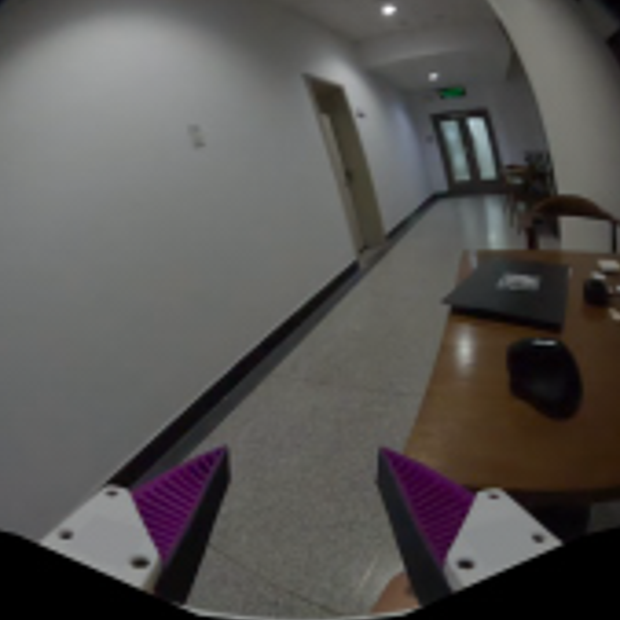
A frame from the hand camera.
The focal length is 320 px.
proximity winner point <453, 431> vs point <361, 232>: point <453, 431>
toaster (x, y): no toaster visible
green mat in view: false
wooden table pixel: <478, 405>
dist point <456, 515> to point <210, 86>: 86.7 in
